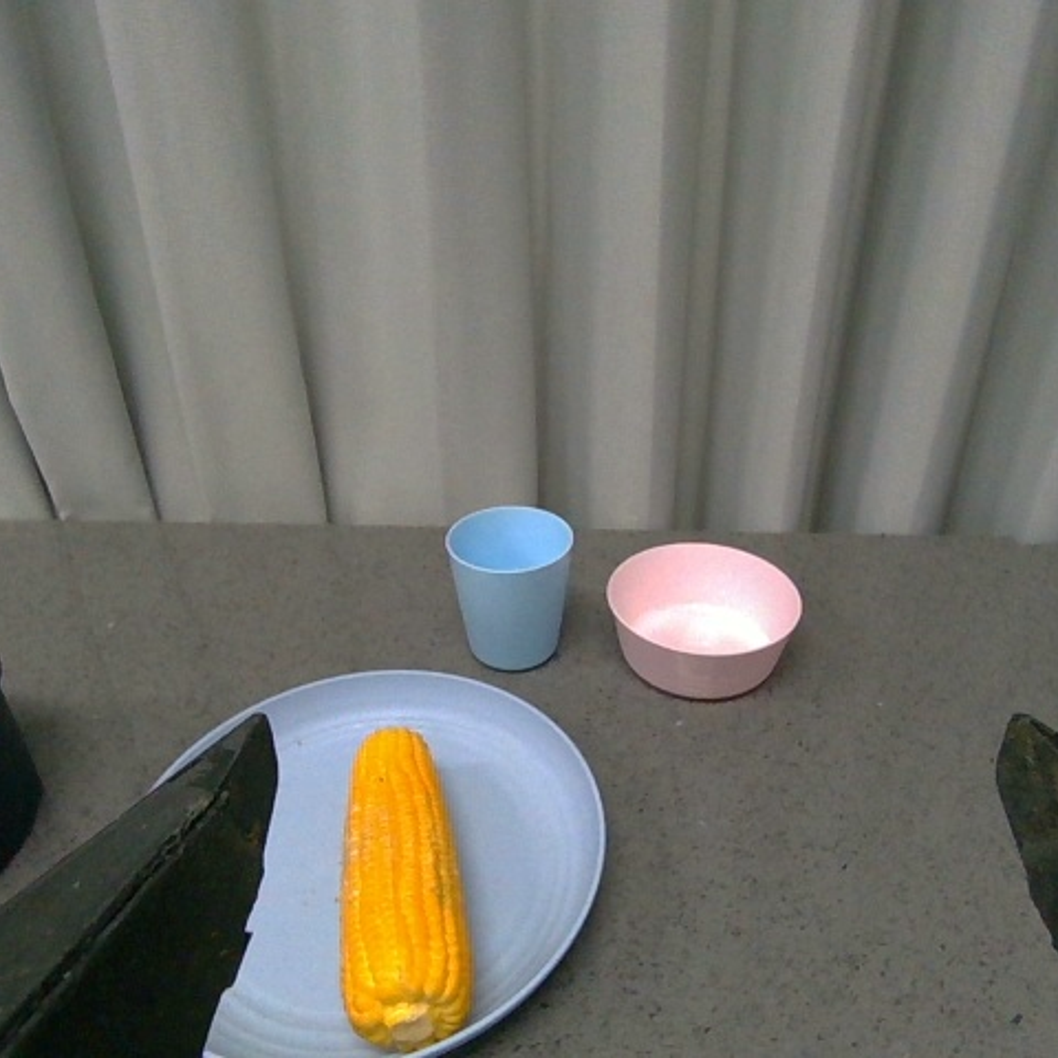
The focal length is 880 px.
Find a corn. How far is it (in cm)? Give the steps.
Pixel: (406, 957)
Opposite edges: (342, 889), (461, 889)
Size in the image = 461 - 342 = 119 px
Physical size ~ 4.9 cm
Depth = focal length * physical size / size in the image = 880 * 4.9 / 119 = 36.2 cm
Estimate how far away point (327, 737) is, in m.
0.492
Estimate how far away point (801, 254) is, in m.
0.612
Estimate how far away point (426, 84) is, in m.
0.544
